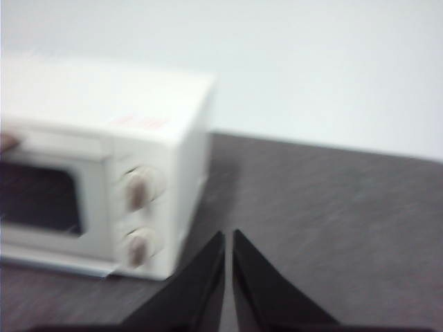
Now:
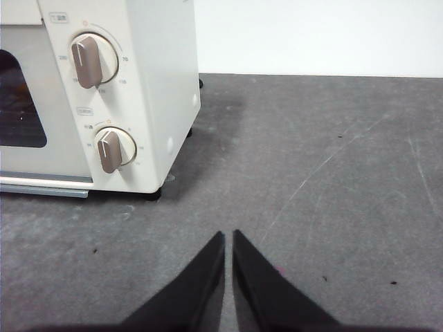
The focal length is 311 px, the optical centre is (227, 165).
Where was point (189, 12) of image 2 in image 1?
[204, 117]
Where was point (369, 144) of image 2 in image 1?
[341, 227]
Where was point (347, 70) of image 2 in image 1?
[327, 141]
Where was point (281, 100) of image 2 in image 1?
[270, 170]
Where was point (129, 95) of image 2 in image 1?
[161, 212]
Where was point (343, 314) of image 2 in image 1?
out of view
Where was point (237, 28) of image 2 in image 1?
[235, 97]
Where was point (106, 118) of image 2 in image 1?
[139, 224]
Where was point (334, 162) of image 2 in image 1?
[313, 245]
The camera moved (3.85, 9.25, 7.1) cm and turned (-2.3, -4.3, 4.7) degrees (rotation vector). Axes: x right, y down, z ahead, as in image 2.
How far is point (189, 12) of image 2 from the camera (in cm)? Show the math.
In image 1: (204, 117)
Lens distortion: small
With the camera's turn undone = (204, 117) rotated by (2.3, 4.3, -4.7) degrees = (223, 105)
Parallax in y = 105 - 12 = 93 px
Pixels from centre = 105 - 165 = -60 px
Depth = (focal length × move down - pixels from centre × move ahead) / parallax = (311 × 9.25 - (-60) × 7.1) / 93 = (2876.75 - (-426)) / 93 = 3302.75 / 93 = 35.5 cm
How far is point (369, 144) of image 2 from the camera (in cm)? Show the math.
In image 1: (341, 227)
Lens distortion: small
With the camera's turn undone = (341, 227) rotated by (2.3, 4.3, -4.7) degrees = (372, 205)
Parallax in y = 205 - 144 = 61 px
Pixels from centre = 205 - 165 = 40 px
Depth = (focal length × move down - pixels from centre × move ahead) / parallax = (311 × 9.25 - 40 × 7.1) / 61 = (2876.75 - 284) / 61 = 2592.75 / 61 = 42.5 cm
